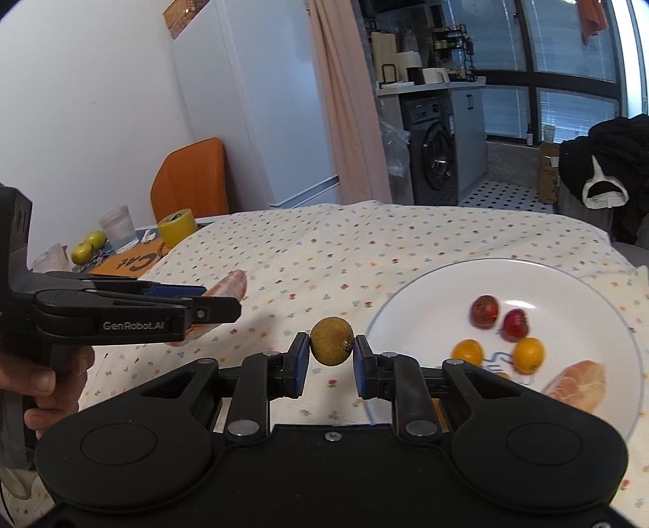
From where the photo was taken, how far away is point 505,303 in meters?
0.228

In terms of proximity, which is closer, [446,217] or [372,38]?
[446,217]

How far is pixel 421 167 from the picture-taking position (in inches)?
62.86

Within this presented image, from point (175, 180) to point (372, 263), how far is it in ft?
3.753

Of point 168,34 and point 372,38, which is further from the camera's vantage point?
point 372,38

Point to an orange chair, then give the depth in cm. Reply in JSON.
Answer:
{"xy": [191, 183], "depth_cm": 112.8}

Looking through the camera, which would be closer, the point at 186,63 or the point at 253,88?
the point at 253,88

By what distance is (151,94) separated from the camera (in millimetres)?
1019

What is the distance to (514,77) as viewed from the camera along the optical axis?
1.795m

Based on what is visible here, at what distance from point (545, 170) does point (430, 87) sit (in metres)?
1.098

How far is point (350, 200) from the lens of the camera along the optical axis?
49.61 inches

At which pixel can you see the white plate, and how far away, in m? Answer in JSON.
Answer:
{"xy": [426, 301], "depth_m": 0.239}

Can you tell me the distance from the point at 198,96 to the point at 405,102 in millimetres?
1018

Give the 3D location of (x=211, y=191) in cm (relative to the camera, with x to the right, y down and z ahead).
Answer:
(-45.1, -28.4, 103.3)

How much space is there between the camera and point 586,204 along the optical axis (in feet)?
2.400

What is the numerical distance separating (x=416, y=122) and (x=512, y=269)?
1.499 meters

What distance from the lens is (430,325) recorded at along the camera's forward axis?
231mm

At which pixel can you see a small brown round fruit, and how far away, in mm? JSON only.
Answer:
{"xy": [332, 341], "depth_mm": 141}

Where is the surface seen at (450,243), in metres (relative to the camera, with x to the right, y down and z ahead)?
(0.144, -0.031, 0.354)

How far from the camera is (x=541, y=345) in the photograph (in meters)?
0.171

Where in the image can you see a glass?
(118, 230)
